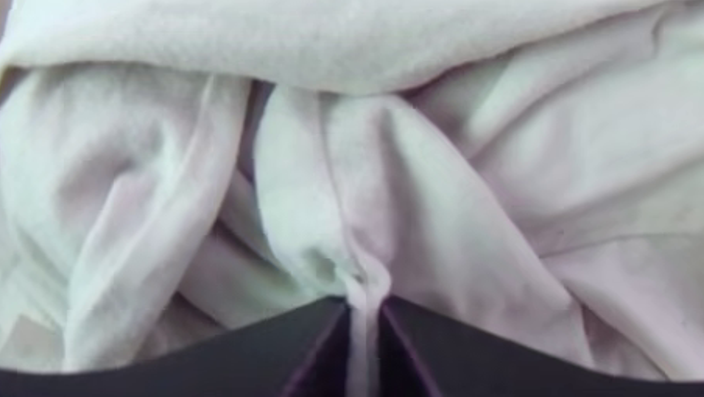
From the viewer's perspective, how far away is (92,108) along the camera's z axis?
114 millimetres

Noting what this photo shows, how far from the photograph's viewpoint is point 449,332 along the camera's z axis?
0.247 feet

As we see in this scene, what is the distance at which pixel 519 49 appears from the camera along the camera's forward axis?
0.373ft

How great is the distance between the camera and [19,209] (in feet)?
0.383

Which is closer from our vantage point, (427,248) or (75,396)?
(75,396)

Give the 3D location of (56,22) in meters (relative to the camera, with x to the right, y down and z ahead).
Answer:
(-0.071, -0.041, 0.109)

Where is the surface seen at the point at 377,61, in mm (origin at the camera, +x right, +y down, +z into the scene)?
(5, -28, 107)

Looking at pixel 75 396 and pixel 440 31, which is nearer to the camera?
pixel 75 396

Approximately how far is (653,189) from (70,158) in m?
0.140

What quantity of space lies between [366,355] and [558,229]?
0.056 metres

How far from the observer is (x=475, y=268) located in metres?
0.107

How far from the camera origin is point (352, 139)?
0.108m

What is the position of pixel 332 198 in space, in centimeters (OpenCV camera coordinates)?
(-0.4, 0.0, 10.4)

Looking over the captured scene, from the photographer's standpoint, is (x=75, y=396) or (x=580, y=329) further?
(x=580, y=329)

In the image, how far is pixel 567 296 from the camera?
112 millimetres

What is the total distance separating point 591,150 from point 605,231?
21 millimetres

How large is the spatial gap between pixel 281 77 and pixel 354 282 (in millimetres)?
44

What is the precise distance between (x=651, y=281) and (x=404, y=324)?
0.081 metres

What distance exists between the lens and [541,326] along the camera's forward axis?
0.112 metres

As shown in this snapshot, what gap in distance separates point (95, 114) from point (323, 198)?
0.058 m

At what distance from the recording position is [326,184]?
105mm
